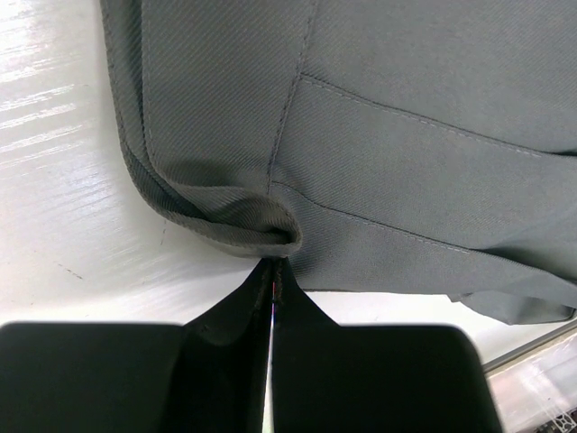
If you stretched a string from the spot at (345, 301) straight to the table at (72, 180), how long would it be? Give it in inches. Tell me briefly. ~5.5 inches
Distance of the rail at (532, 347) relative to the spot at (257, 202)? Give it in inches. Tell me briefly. Straight line: 15.1 inches.
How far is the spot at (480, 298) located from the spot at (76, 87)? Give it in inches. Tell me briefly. Straight line: 9.0 inches.
